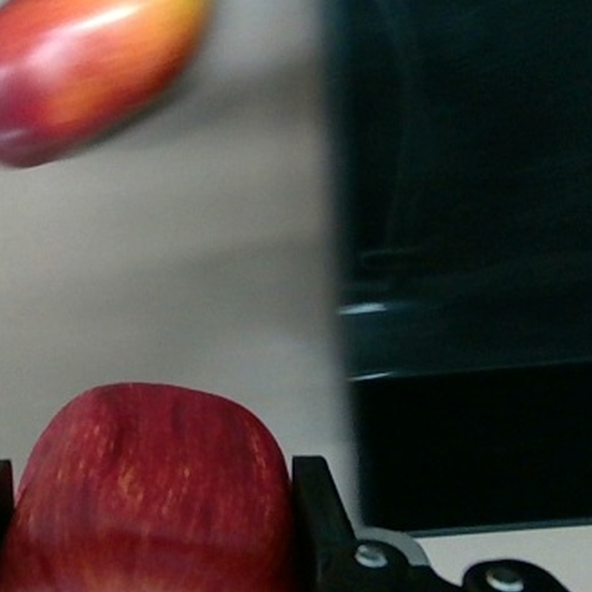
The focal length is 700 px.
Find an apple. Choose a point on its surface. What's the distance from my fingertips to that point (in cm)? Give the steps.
Where the fingertips would meet: pixel (153, 488), depth ≈ 16.4 cm
Apple: pixel (152, 531), depth ≈ 12.6 cm
Ahead = object depth − fingertip depth = 12.6 − 16.4 = -3.8 cm
Right of the fingertips ≈ 0.2 cm
Down from the fingertips ≈ -0.7 cm
Total distance = √(ahead² + right² + down²) = √((-3.8)² + 0.2² + (-0.7)²) = 3.9 cm
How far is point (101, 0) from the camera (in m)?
0.257
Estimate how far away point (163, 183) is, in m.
0.337
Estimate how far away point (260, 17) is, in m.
0.306
